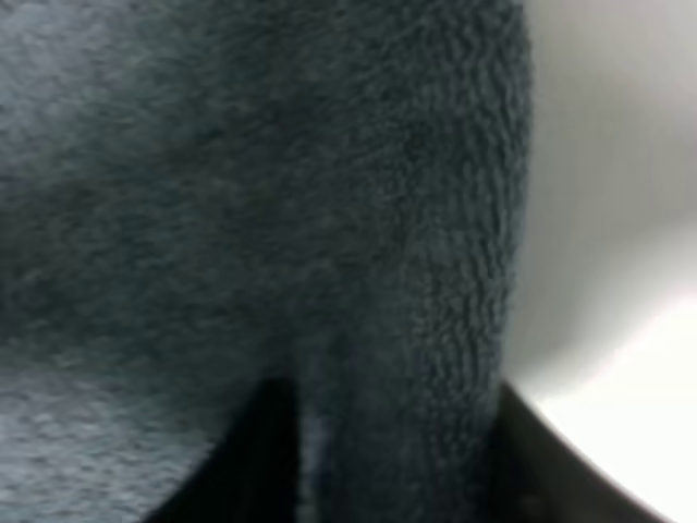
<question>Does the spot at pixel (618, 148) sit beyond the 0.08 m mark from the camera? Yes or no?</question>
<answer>yes</answer>
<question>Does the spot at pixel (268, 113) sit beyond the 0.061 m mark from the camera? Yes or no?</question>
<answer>yes</answer>
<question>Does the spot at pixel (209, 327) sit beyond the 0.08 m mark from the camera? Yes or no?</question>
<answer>yes</answer>
